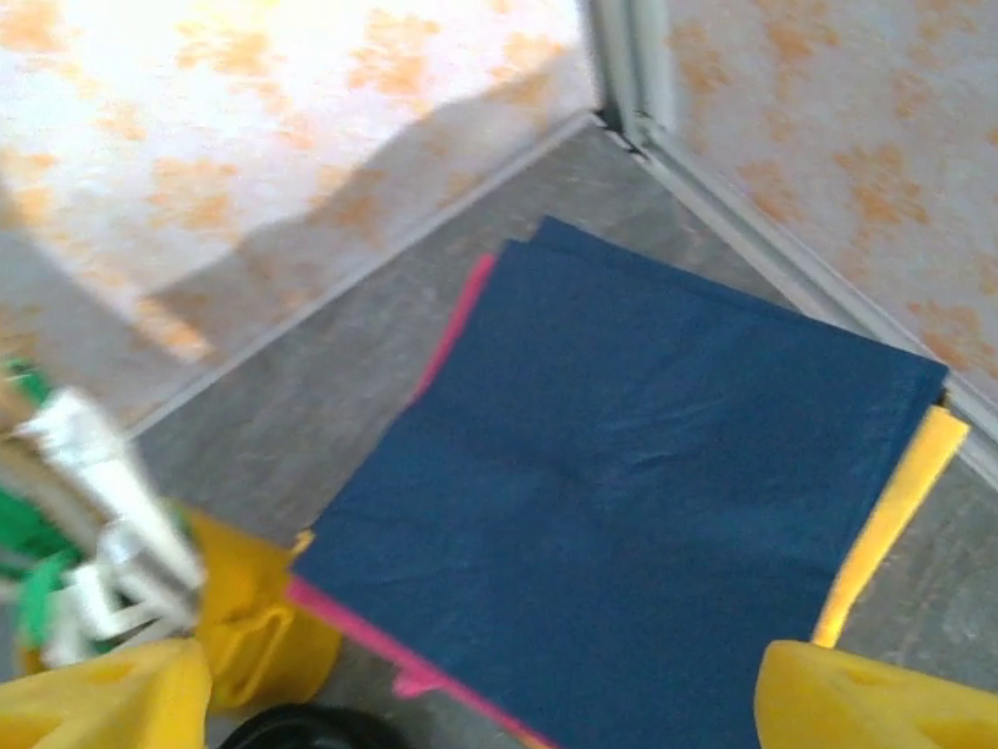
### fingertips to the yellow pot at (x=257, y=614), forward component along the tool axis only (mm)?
About 156 millimetres, forward only.

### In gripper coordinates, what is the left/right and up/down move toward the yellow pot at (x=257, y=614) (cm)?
The gripper should go 9.6 centimetres left and 13.1 centimetres down.

